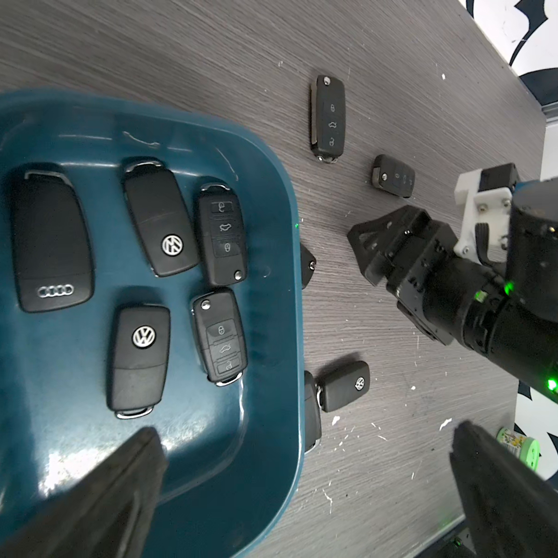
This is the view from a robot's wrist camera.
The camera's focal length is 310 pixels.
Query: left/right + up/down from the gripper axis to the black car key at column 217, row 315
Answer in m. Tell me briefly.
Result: You'd move 0.061 m to the left and 0.039 m down.
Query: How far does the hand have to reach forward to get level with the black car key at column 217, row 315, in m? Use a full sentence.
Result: Projected onto the approach axis, the distance from the fingertips to the black car key at column 217, row 315 comes to 0.123 m.
